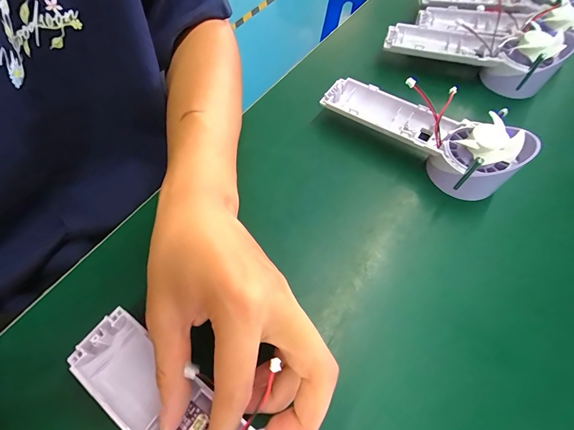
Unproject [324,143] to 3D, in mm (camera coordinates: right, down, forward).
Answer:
(39, -74, 311)

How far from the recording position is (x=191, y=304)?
154 millimetres

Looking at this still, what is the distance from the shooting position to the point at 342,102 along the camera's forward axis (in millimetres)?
304

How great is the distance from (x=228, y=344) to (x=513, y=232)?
12.48 inches

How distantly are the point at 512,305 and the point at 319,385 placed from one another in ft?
1.20

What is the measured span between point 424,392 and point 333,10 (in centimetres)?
121.9

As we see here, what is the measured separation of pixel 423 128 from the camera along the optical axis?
275 mm

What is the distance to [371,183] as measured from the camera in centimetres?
29.7

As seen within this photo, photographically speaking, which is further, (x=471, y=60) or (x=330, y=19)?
(x=330, y=19)

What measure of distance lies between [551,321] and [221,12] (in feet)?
1.68

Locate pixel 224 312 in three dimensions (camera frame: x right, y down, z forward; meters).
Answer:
(-0.030, 0.046, 0.143)

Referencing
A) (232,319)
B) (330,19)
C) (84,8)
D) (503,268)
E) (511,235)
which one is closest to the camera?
(232,319)

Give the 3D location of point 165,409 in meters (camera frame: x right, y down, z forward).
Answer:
(-0.064, 0.103, 0.159)

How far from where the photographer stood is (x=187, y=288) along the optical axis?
0.508ft

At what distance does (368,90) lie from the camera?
0.964ft

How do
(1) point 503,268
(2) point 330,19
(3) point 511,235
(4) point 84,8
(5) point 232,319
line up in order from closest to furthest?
1. (5) point 232,319
2. (4) point 84,8
3. (3) point 511,235
4. (1) point 503,268
5. (2) point 330,19

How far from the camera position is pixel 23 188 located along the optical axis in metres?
0.24

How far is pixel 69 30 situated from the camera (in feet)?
0.70

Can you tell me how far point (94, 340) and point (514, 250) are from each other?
0.41m

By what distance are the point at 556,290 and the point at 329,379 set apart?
35.0 cm

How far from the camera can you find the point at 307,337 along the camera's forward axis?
0.15 m

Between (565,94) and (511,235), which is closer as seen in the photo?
(511,235)
